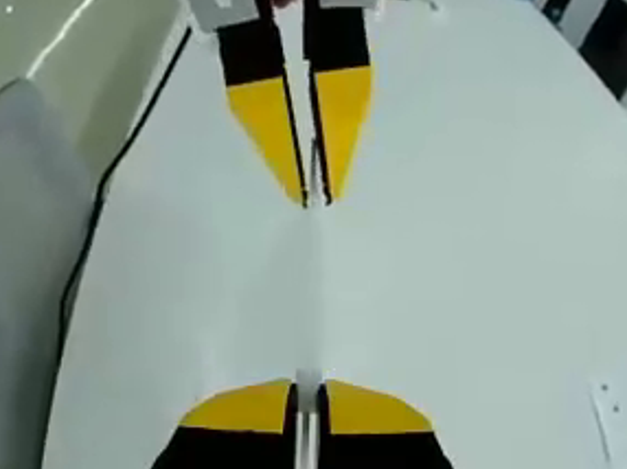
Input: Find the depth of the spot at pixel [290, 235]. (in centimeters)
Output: Looks like 50.4 centimeters.
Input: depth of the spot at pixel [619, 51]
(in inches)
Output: Depth: 83.6 inches.
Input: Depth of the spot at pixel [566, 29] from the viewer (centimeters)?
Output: Looks like 273.9 centimeters.
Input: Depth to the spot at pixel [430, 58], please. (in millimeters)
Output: About 874 millimeters.
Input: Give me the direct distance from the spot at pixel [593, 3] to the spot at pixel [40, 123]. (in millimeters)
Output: The distance is about 3356 millimeters.
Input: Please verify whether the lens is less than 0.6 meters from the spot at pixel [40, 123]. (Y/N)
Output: Y
